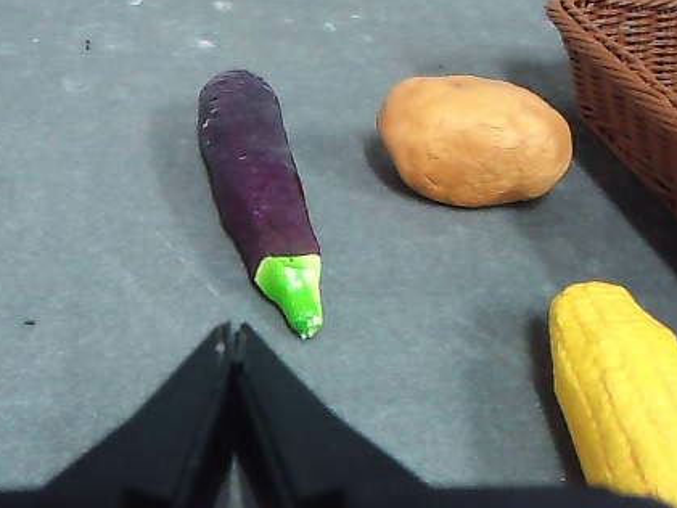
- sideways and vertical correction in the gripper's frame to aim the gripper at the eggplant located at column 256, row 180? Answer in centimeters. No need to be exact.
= 1 to the right, then 3 down
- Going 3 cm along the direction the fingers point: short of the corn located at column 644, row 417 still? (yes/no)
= Yes.
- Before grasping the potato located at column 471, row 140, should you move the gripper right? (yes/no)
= Yes.
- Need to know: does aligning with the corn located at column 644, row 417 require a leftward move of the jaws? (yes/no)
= No.
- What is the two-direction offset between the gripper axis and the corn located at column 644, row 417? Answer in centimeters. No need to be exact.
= 12 to the right, then 6 down
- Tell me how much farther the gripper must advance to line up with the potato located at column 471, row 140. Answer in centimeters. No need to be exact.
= 21
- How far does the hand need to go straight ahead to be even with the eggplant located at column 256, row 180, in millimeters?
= 178
